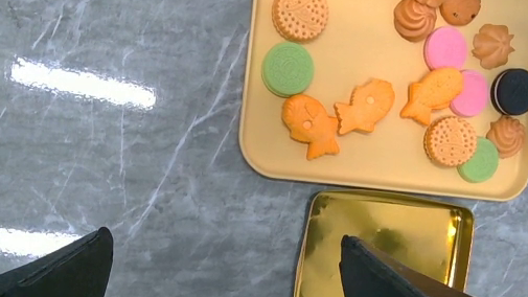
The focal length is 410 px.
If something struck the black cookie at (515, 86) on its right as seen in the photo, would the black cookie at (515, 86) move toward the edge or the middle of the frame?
the middle
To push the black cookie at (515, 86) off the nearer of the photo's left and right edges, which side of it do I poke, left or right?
left
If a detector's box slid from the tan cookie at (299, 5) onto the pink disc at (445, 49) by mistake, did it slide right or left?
right
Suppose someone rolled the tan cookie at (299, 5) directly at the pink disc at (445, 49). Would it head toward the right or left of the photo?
right
